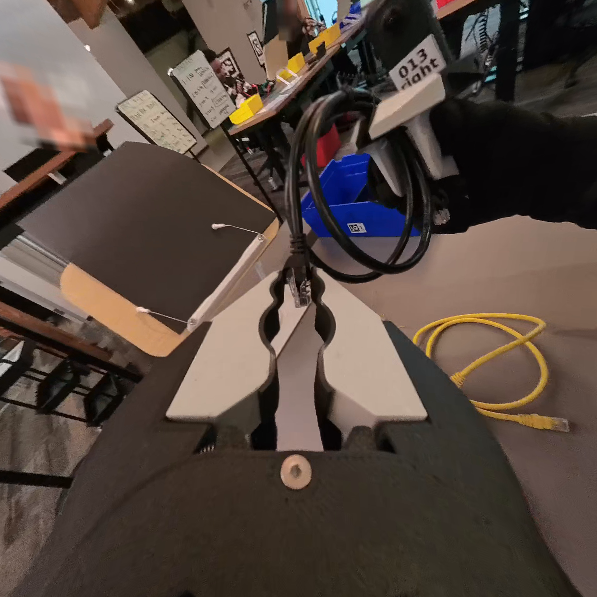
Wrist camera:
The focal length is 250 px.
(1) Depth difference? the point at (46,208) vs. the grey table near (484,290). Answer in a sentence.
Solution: Taking the grey table near (484,290) as the reference, the point at (46,208) is farther away by 4.1 in.
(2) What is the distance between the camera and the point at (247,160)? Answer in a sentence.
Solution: Relative to the camera, the point at (247,160) sits at a depth of 171.8 in.
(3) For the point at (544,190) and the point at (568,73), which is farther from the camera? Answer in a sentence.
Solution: Between the point at (544,190) and the point at (568,73), the greater distance from the camera belongs to the point at (568,73).
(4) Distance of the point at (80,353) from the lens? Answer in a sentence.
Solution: The picture puts the point at (80,353) at a depth of 63.3 in.
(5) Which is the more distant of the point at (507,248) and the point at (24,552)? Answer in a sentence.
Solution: Of the point at (507,248) and the point at (24,552), the more remote from the camera is the point at (24,552).
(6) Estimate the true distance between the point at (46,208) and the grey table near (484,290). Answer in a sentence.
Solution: Between the point at (46,208) and the grey table near (484,290), the distance is 31.7 in.
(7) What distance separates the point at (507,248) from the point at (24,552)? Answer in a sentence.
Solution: The 3D distance between the point at (507,248) and the point at (24,552) comes to 106.4 in.
